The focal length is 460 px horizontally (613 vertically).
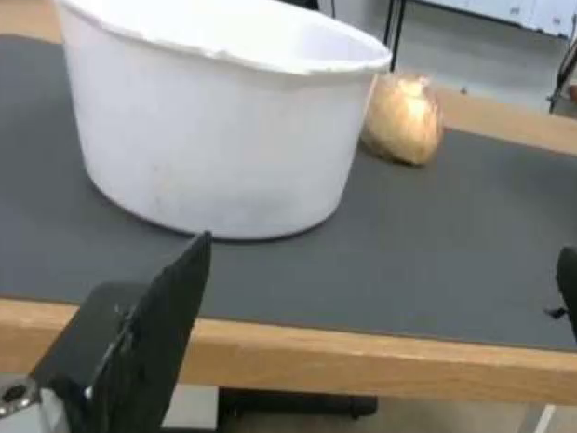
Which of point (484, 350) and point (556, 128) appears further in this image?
point (556, 128)

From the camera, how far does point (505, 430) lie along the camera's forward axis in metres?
1.303

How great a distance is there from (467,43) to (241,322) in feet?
10.598

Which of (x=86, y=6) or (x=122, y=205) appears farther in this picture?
(x=122, y=205)

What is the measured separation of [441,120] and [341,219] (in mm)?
187

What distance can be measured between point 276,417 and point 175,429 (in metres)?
0.273

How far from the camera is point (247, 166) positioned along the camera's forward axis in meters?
0.258

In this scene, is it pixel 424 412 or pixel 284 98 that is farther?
pixel 424 412

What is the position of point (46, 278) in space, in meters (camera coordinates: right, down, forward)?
(-0.117, 0.024, 0.236)

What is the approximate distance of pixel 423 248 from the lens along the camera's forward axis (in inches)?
12.63

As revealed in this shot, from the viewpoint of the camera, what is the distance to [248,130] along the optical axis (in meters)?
0.248

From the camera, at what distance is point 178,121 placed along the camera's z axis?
0.245 metres

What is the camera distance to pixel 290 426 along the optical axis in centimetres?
123.5

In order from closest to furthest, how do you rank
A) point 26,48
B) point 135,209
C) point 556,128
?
point 135,209
point 26,48
point 556,128

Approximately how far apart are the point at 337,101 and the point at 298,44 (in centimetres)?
15.5

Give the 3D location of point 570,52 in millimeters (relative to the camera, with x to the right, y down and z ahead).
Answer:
(1506, -664, 2283)

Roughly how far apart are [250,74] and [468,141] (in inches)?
16.41

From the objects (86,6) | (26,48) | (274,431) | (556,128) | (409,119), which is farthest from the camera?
(274,431)

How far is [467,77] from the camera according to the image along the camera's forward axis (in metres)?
3.128

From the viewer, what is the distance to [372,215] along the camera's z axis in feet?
1.145

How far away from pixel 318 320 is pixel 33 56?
1.355ft

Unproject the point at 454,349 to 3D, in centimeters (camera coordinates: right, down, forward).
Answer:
(9.2, 5.5, 23.8)

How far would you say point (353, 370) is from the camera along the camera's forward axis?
0.758ft
